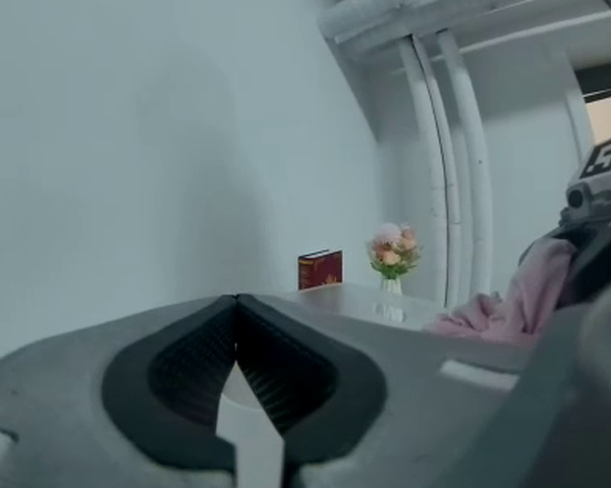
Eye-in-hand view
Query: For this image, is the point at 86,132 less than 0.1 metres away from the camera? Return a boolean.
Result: false
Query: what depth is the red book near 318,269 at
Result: about 0.682 metres
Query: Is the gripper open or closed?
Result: It looks closed, with the tips touching.
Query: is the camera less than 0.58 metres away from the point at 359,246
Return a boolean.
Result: false
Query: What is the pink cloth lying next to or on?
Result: The pink cloth is on the table.
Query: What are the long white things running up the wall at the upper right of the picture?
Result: White pipes.
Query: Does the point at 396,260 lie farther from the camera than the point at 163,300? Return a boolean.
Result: true
